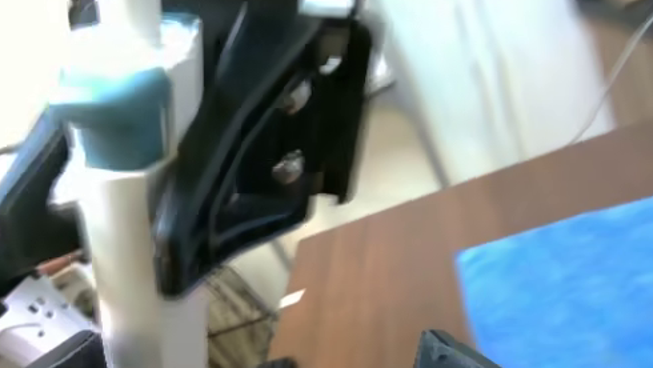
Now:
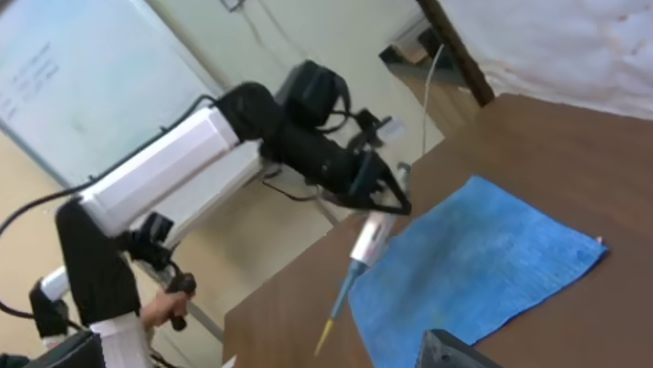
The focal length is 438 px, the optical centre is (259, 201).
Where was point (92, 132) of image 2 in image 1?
hidden
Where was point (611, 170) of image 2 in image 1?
out of view
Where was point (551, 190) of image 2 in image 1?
out of view
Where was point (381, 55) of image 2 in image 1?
out of view
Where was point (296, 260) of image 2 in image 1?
[399, 207]
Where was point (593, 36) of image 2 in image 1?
out of view
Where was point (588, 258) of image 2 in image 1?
out of view
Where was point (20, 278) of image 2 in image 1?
hidden
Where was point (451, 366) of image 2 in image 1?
on the gripper
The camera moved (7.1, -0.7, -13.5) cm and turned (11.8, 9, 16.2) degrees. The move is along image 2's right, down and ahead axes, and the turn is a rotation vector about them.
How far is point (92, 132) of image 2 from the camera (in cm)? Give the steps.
In image 1: hidden, so can't triangulate
Estimated depth ~ 148.8 cm
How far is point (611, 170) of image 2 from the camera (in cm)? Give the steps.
In image 1: out of view, so can't triangulate
Estimated depth ~ 56.7 cm
